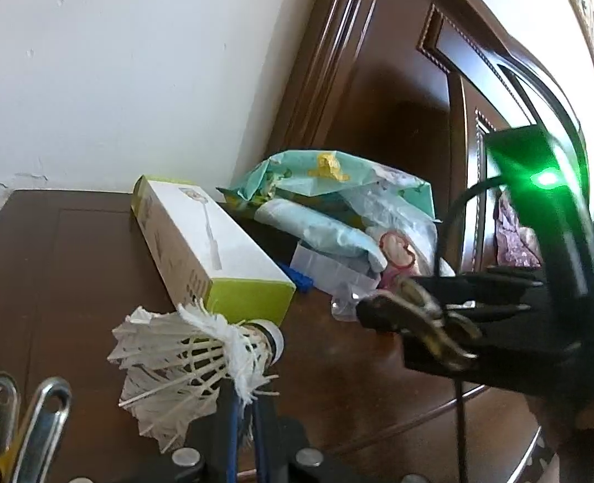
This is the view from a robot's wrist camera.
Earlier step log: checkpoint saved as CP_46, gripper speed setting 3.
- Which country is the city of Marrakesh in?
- Marrakesh is in Morocco.
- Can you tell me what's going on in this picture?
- A gripper reaches toward a worn shuttlecock on a dark brown surface, with a white and green box and some plastic packaging behind it and a black device with a green light on the right.
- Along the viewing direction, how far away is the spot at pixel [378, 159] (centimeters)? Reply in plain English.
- Relative to the camera, the spot at pixel [378, 159] sits at a depth of 47.6 cm.
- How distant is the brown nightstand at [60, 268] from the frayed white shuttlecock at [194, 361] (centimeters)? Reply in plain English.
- Measured point to point, the frayed white shuttlecock at [194, 361] and the brown nightstand at [60, 268] are 13.8 cm apart.
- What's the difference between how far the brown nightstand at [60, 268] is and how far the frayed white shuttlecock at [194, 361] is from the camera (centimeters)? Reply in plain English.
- Measured from the camera, the brown nightstand at [60, 268] sits behind the frayed white shuttlecock at [194, 361] by 6.9 cm.
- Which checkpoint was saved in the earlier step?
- The checkpoint saved was CP_46.
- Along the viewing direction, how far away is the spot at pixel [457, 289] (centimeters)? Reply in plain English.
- In camera coordinates, the spot at pixel [457, 289] has a depth of 21.0 cm.
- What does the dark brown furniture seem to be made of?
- It seems to be made of polished wood.
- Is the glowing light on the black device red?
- No, it's green.
